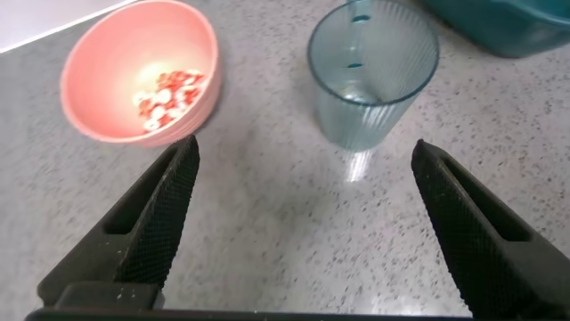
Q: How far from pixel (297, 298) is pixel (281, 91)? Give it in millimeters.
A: 203
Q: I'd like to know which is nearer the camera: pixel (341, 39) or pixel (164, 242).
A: pixel (164, 242)
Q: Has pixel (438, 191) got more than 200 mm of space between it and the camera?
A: no
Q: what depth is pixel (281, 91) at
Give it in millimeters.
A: 310
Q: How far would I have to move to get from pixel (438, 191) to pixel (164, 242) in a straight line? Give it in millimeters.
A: 93
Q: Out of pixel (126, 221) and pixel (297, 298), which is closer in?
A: pixel (126, 221)
